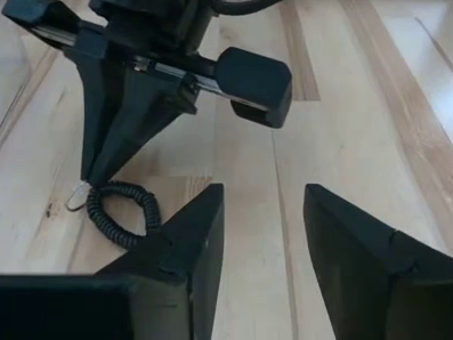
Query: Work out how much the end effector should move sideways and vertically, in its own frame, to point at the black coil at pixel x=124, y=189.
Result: left by 8.1 centimeters, down by 5.8 centimeters
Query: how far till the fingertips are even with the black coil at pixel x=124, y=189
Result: 11.8 centimeters
